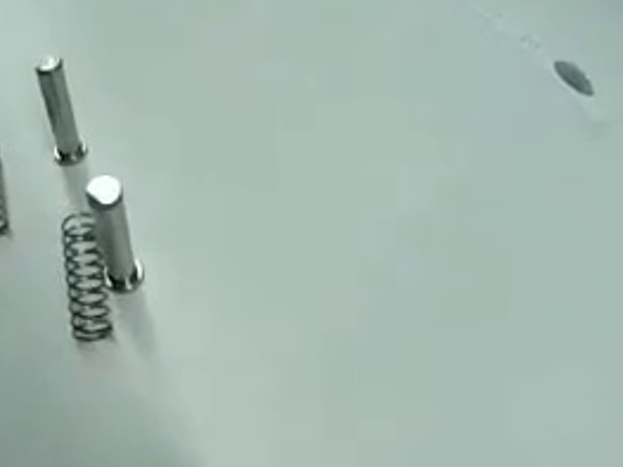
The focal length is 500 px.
### Tell me how far into the scene point (152,330) sits, measured from the camera.
~180 millimetres.

### For this image, determine the depth of point (171,304).
~188 millimetres.

### I want to know how far point (93,200) is from the camera.
~142 millimetres.

### how about point (306,316), is it farther than 400 millimetres from the camera
Answer yes or no.
No.

### Need the farther of point (356,145) and point (583,451) from the camera.
Point (356,145).

### How far is point (72,181) from me, looking through this camera?
~209 millimetres.

